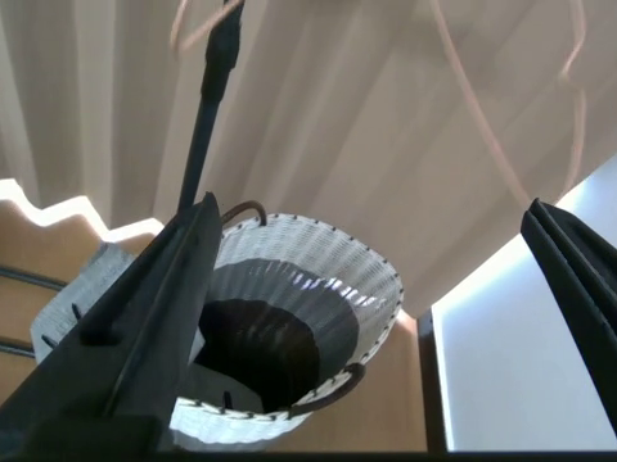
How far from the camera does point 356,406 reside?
1.092 meters

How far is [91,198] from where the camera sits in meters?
1.079

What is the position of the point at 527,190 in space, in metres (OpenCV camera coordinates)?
(0.500, -0.092, 0.915)

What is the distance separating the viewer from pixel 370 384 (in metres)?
1.144

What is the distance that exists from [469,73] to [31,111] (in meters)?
0.858

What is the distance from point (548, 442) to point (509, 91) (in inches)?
27.15

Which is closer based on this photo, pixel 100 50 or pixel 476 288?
pixel 100 50

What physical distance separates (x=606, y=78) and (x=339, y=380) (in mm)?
715

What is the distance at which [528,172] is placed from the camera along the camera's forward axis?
2.915 ft

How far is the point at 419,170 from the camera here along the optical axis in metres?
0.989

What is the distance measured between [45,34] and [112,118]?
0.594 ft

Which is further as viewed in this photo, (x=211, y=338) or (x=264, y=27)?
(x=211, y=338)

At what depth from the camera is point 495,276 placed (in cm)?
104.0

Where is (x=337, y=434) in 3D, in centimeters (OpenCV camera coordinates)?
(7.4, 50.5, 103.4)

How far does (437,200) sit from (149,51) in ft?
2.295

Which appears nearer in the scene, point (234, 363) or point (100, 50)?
point (100, 50)

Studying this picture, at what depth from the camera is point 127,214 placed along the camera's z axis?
1088 mm

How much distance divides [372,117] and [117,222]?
672 mm

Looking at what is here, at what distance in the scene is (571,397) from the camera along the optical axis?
750 mm

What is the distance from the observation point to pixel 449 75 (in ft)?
2.687

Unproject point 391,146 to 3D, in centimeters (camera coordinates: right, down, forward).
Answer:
(19.7, -19.8, 97.5)
